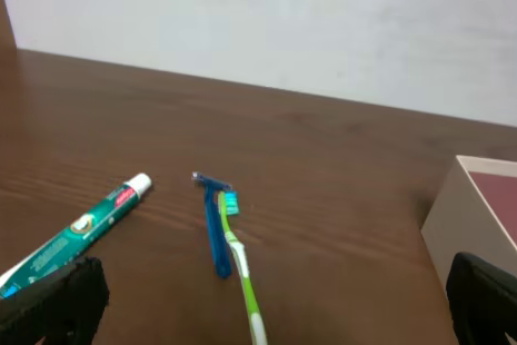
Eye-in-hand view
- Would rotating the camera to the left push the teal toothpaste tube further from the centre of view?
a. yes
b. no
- b.
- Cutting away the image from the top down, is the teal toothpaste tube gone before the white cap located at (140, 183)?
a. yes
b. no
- b.
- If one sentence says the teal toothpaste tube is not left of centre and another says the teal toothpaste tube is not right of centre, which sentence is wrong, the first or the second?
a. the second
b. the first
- b.
